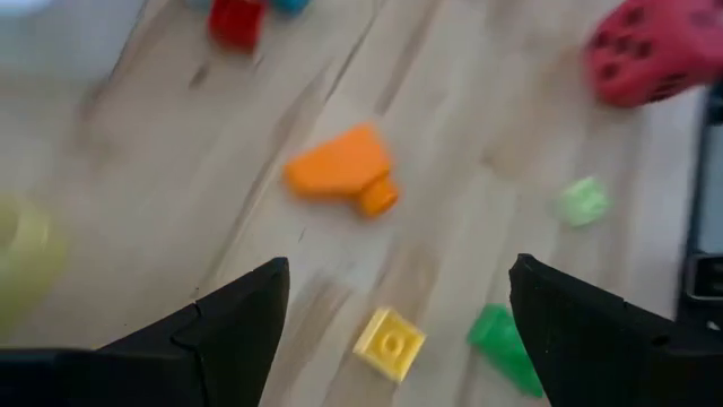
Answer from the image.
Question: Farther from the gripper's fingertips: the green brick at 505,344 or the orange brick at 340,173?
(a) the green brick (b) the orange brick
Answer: (a)

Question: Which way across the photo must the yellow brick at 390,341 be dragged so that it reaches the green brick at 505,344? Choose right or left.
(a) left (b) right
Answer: (b)

